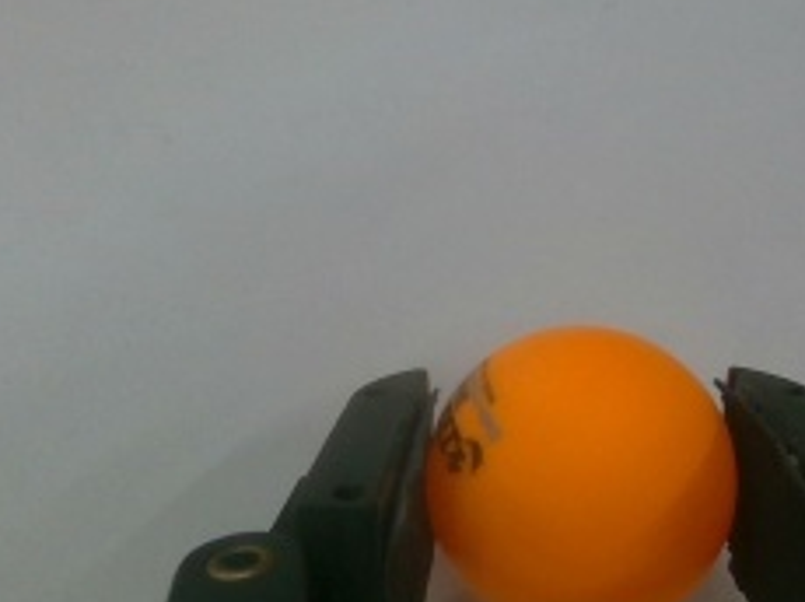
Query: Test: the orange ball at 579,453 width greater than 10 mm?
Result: yes
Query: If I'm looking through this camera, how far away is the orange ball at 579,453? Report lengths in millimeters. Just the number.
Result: 72
